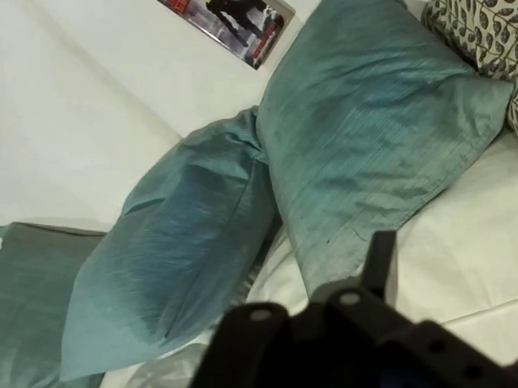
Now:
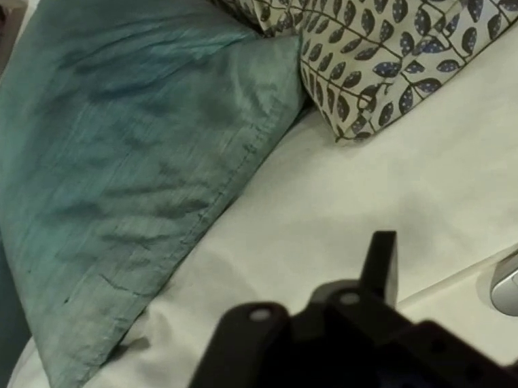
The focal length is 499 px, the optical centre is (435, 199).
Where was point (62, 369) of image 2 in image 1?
[318, 286]
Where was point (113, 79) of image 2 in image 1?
[372, 93]
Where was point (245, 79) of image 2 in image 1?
[468, 108]
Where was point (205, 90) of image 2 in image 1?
[438, 111]
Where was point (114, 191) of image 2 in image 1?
[366, 174]
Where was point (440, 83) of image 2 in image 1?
out of view
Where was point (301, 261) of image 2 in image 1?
[495, 246]
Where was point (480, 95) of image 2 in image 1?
out of view
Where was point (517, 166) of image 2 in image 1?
out of view
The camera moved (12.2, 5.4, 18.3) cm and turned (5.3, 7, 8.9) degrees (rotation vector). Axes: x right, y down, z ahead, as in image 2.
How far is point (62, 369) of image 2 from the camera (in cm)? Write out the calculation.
In image 1: (318, 286)
Lens distortion: small
With the camera's turn undone = (318, 286) rotated by (-5.3, -7, -8.9) degrees = (268, 362)
Parallax in x = 268 − 62 = 206 px
Pixels from centre = 268 − 435 = -167 px
Depth = (focal length × move right − pixels from centre × move ahead) ÷ parallax = (499 × 12.2 − (-167) × 18.3) ÷ 206 = (6087.8 − (-3056.1)) ÷ 206 = 9143.9 ÷ 206 = 44.4 cm
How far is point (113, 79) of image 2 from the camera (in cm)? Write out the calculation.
In image 1: (372, 93)
Lens distortion: small
With the camera's turn undone = (372, 93) rotated by (-5.3, -7, -8.9) degrees = (298, 154)
Parallax in x = 298 − 113 = 185 px
Pixels from centre = 298 − 435 = -137 px
Depth = (focal length × move right − pixels from centre × move ahead) ÷ parallax = (499 × 12.2 − (-137) × 18.3) ÷ 185 = (6087.8 − (-2507.1)) ÷ 185 = 8594.9 ÷ 185 = 46.5 cm
